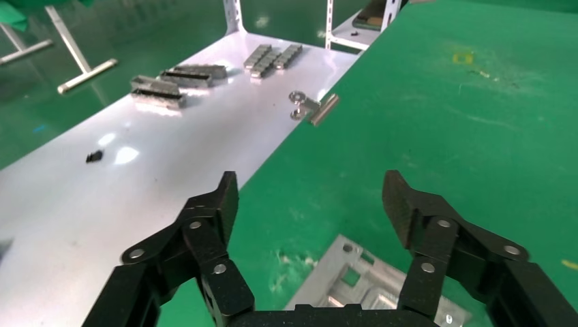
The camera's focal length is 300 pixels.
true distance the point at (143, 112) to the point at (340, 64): 19 in
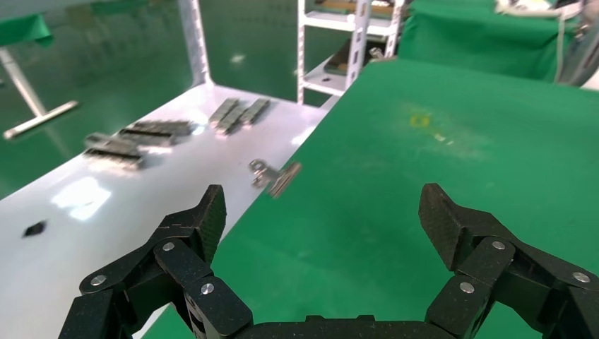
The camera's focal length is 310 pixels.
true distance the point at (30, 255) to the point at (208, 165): 13 in
